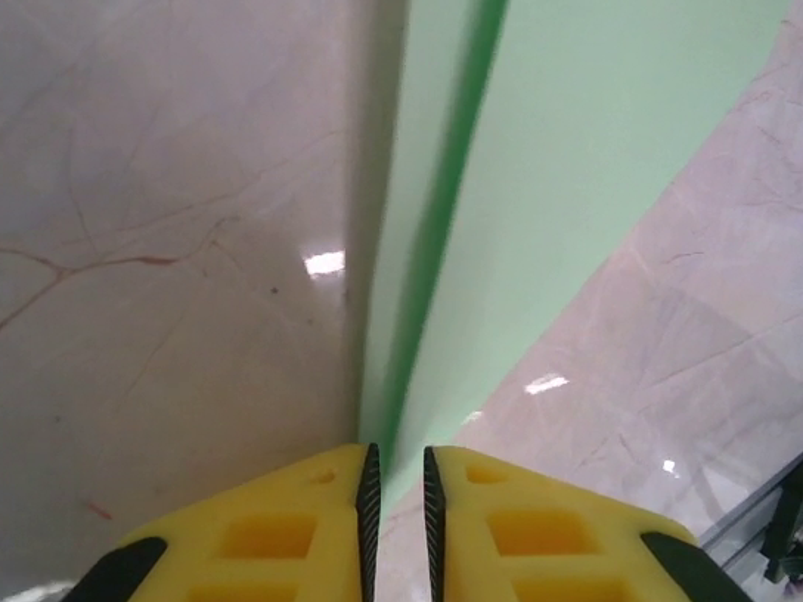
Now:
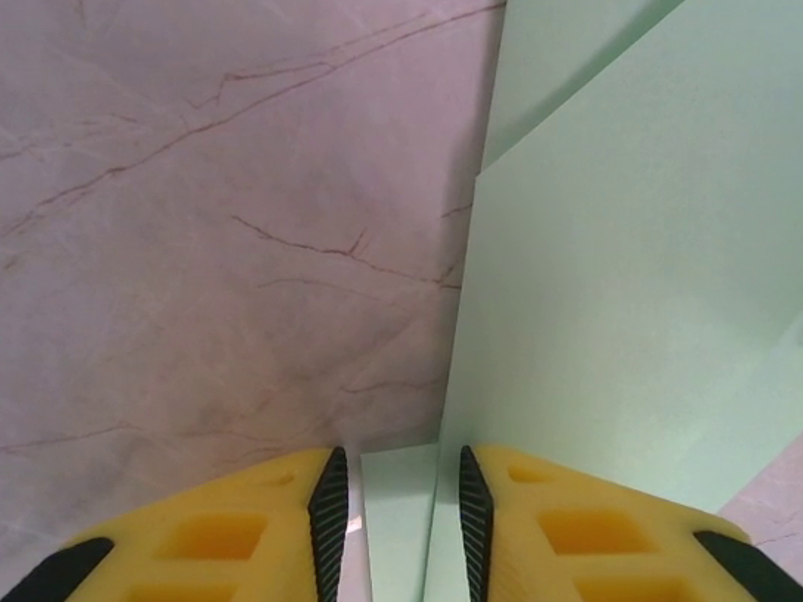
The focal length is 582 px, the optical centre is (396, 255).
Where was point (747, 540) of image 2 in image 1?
on the gripper
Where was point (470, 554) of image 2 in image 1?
on the gripper
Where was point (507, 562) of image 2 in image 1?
on the gripper
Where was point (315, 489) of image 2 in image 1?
on the gripper
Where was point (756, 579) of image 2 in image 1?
on the gripper
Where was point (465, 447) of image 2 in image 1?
on the gripper
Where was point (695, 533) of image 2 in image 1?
on the gripper
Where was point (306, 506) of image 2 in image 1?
on the gripper
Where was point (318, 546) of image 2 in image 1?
on the gripper
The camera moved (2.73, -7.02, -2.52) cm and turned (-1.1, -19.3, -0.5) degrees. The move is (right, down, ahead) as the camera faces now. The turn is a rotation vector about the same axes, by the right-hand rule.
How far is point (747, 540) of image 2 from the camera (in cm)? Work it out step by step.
In image 1: it moves with the camera, so can't triangulate
Depth by eye ≈ 6.2 cm
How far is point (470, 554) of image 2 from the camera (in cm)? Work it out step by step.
In image 1: it moves with the camera, so can't triangulate
Depth by eye ≈ 9.1 cm
